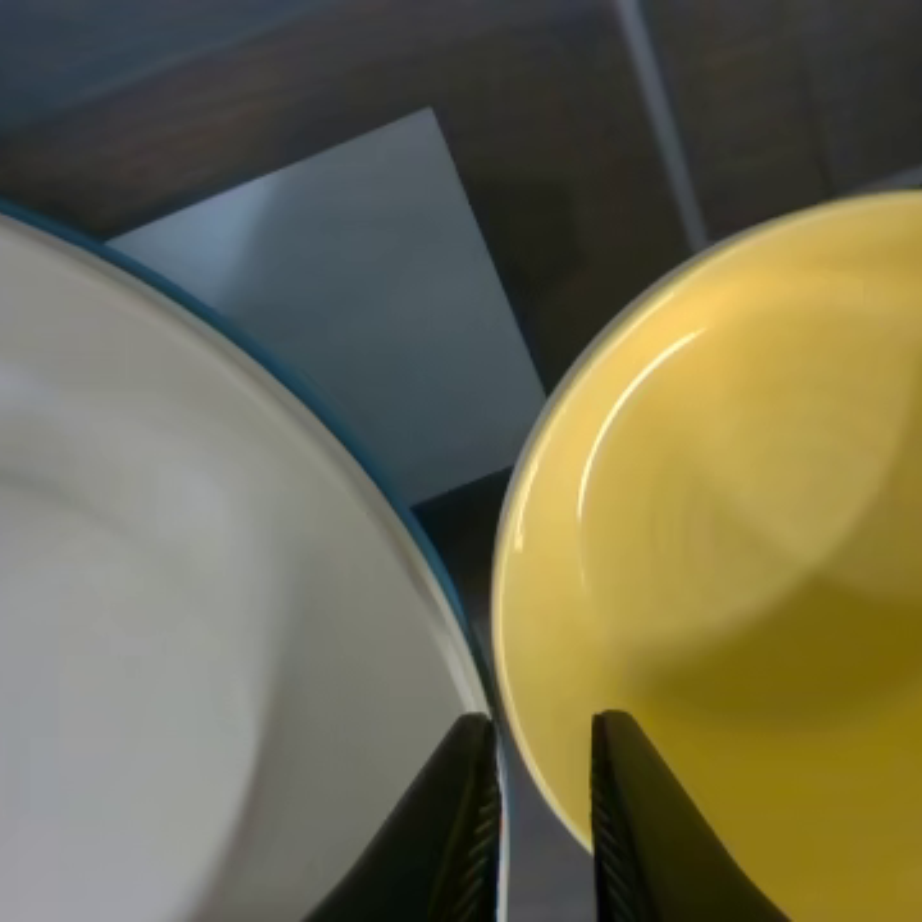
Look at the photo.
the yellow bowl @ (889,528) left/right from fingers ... right by 6.8 cm
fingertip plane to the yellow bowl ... 7.3 cm
